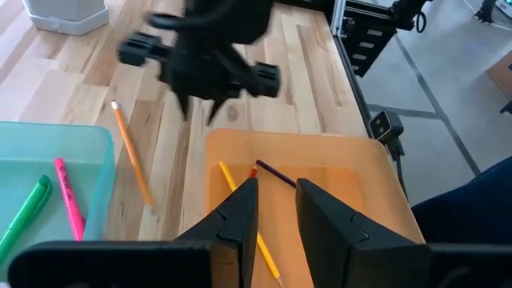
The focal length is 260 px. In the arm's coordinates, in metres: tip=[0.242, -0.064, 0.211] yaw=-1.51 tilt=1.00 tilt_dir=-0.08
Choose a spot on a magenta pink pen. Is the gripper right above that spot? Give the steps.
Magenta pink pen: pixel (75, 218)
Going straight down, the gripper lands at: (223, 281)
Error right in the image ≈ -0.167 m
Error up in the image ≈ 0.053 m
Image right, in the arm's axes = (cos(yaw), sin(yaw)) = (cos(-1.51), sin(-1.51)) = (0.061, -0.998)
Image up, in the arm's axes = (-sin(yaw), cos(yaw)) = (0.998, 0.061)
Move = error right · image right + error up · image up = -0.167 · (0.061, -0.998) + 0.053 · (0.998, 0.061) = (0.043, 0.170) m
Target = tip + move = (0.242, -0.064) + (0.043, 0.170) = (0.285, 0.106) m
Distance to move = √(0.043² + 0.170²) = 0.175 m
Lined up (within 0.02 m)? 0.175 ≥ 0.02, so no
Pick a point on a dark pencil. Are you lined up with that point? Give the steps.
Dark pencil: pixel (260, 162)
Going straight down, the gripper lands at: (223, 281)
Error right in the image ≈ 0.039 m
Error up in the image ≈ 0.154 m
Image right, in the arm's axes = (cos(yaw), sin(yaw)) = (cos(-1.51), sin(-1.51)) = (0.061, -0.998)
Image up, in the arm's axes = (-sin(yaw), cos(yaw)) = (0.998, 0.061)
Move = error right · image right + error up · image up = 0.039 · (0.061, -0.998) + 0.154 · (0.998, 0.061) = (0.156, -0.030) m
Target = tip + move = (0.242, -0.064) + (0.156, -0.030) = (0.398, -0.094) m
Distance to move = √(0.156² + (-0.030)²) = 0.159 m
Lined up (within 0.02 m)? 0.159 ≥ 0.02, so no
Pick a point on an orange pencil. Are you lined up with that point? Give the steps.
Orange pencil: pixel (134, 159)
Going straight down, the gripper lands at: (223, 281)
Error right in the image ≈ -0.131 m
Error up in the image ≈ 0.139 m
Image right, in the arm's axes = (cos(yaw), sin(yaw)) = (cos(-1.51), sin(-1.51)) = (0.061, -0.998)
Image up, in the arm's axes = (-sin(yaw), cos(yaw)) = (0.998, 0.061)
Move = error right · image right + error up · image up = -0.131 · (0.061, -0.998) + 0.139 · (0.998, 0.061) = (0.131, 0.139) m
Target = tip + move = (0.242, -0.064) + (0.131, 0.139) = (0.373, 0.075) m
Distance to move = √(0.131² + 0.139²) = 0.191 m
Lined up (within 0.02 m)? 0.191 ≥ 0.02, so no
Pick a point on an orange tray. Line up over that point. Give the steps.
Orange tray: pixel (344, 162)
Going straight down, the gripper lands at: (223, 281)
Error right in the image ≈ 0.175 m
Error up in the image ≈ 0.172 m
Image right, in the arm's axes = (cos(yaw), sin(yaw)) = (cos(-1.51), sin(-1.51)) = (0.061, -0.998)
Image up, in the arm's axes = (-sin(yaw), cos(yaw)) = (0.998, 0.061)
Move = error right · image right + error up · image up = 0.175 · (0.061, -0.998) + 0.172 · (0.998, 0.061) = (0.182, -0.164) m
Target = tip + move = (0.242, -0.064) + (0.182, -0.164) = (0.424, -0.228) m
Distance to move = √(0.182² + (-0.164)²) = 0.245 m
Lined up before moving (within 0.02 m)? 0.245 ≥ 0.02, so no
